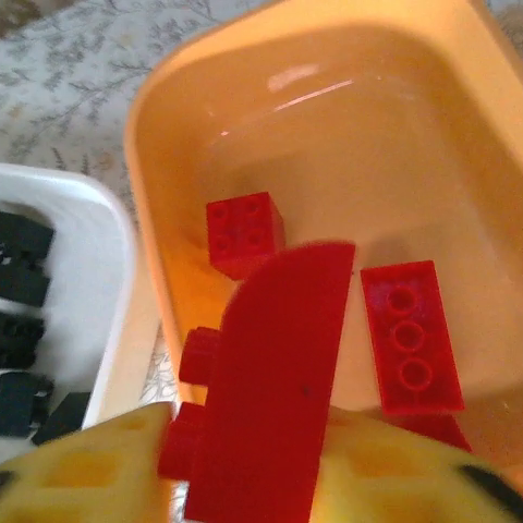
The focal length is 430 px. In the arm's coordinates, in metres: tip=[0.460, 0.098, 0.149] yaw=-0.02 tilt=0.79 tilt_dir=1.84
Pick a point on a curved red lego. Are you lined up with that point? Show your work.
Curved red lego: at (275, 381)
Spot straight below the gripper: (234, 423)
Error right in the image ~ 0.016 m
Error up in the image ~ 0.007 m
Image right, in the arm's axes = (cos(yaw), sin(yaw)) = (cos(-0.02), sin(-0.02)) = (1.000, -0.020)
Image up, in the arm's axes = (-sin(yaw), cos(yaw)) = (0.020, 1.000)
Move = error right * image right + error up * image up = 0.016 * (1.000, -0.020) + 0.007 * (0.020, 1.000) = (0.016, 0.007) m
New position = tip + move = (0.460, 0.098) + (0.016, 0.007) = (0.476, 0.105) m
Distance to move = sqrt(0.016**2 + 0.007**2) = 0.017 m
Lined up (within 0.02 m)? 0.017 < 0.02, so yes
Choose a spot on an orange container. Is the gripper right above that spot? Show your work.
Orange container: at (160, 142)
Spot straight below the gripper: (234, 423)
Error right in the image ~ -0.057 m
Error up in the image ~ 0.130 m
Image right, in the arm's axes = (cos(yaw), sin(yaw)) = (cos(-0.02), sin(-0.02)) = (1.000, -0.020)
Image up, in the arm's axes = (-sin(yaw), cos(yaw)) = (0.020, 1.000)
Move = error right * image right + error up * image up = -0.057 * (1.000, -0.020) + 0.130 * (0.020, 1.000) = (-0.054, 0.131) m
New position = tip + move = (0.460, 0.098) + (-0.054, 0.131) = (0.406, 0.229) m
Distance to move = sqrt((-0.054)**2 + 0.131**2) = 0.142 m
Lined up (within 0.02 m)? 0.142 >= 0.02, so no
